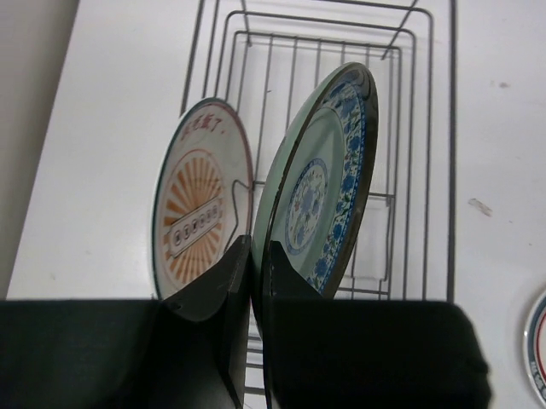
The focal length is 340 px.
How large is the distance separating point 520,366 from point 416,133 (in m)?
0.29

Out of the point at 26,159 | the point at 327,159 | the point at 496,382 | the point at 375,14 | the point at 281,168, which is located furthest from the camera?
the point at 375,14

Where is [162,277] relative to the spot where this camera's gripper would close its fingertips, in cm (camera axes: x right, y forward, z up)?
(-6.8, 7.4, -3.0)

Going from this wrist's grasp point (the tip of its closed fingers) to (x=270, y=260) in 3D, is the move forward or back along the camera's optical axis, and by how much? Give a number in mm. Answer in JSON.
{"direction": "back", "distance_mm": 37}

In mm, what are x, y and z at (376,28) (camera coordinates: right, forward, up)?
(138, 443, 239)

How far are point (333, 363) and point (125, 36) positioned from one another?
1.677 ft

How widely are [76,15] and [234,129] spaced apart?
0.32m

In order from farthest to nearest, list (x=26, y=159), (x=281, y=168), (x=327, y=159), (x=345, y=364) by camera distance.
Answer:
(x=26, y=159), (x=327, y=159), (x=281, y=168), (x=345, y=364)

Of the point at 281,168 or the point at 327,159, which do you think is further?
the point at 327,159

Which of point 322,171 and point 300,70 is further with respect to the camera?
point 300,70

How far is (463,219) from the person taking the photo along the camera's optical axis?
40.1cm

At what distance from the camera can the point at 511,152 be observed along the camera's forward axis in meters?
0.41

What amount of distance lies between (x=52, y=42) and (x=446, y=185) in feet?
1.75

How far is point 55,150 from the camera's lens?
1.344 feet

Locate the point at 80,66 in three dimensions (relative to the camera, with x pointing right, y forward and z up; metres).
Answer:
(-0.248, 0.428, 0.182)

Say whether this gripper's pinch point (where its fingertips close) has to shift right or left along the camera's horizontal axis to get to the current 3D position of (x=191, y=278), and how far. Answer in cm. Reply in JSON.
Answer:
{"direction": "left", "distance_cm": 6.4}

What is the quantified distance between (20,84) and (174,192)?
0.974 feet

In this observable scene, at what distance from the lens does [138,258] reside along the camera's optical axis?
1.274 feet

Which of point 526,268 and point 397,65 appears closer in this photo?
point 526,268

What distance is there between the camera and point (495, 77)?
1.419ft

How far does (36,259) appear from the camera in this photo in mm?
387

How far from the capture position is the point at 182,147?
25.1 cm

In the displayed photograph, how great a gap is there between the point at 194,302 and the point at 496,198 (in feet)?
1.45

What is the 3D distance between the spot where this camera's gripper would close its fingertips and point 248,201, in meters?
0.23

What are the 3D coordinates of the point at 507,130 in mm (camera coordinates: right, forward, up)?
(297, 420, 97)

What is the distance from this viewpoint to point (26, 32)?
0.39 metres

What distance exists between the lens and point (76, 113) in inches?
16.44
